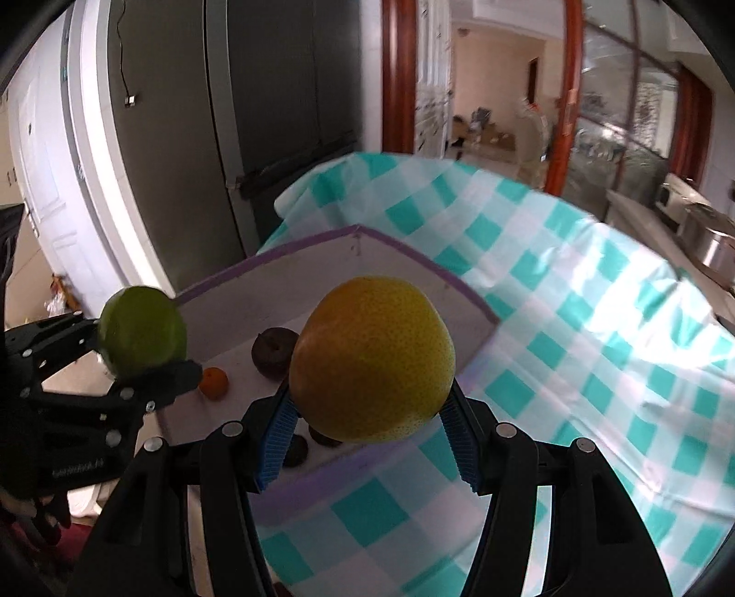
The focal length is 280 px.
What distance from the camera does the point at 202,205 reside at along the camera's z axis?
2.041 feet

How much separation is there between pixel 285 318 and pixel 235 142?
399mm

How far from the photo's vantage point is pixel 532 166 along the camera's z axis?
1726 millimetres

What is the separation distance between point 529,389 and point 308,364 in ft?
1.12

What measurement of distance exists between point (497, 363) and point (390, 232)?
25.8 cm

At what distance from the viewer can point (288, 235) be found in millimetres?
389

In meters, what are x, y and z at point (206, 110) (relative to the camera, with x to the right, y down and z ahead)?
(-0.346, -0.417, 0.422)

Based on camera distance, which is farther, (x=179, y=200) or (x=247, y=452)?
(x=179, y=200)

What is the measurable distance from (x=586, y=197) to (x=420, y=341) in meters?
1.67

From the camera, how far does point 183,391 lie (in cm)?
12.0

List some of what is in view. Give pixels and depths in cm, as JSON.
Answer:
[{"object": "checked cloth", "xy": [574, 299], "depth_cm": 39.4}, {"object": "dark fridge", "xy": [276, 115], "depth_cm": 54.4}]

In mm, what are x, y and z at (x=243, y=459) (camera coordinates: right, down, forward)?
(-35, 43, 65)

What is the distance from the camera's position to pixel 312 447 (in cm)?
27.3

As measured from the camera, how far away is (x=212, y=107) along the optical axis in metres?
0.42

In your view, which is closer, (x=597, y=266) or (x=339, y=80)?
(x=597, y=266)

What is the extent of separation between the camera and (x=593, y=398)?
0.29 meters

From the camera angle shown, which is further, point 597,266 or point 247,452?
point 597,266

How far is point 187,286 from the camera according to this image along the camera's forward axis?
94.2 cm
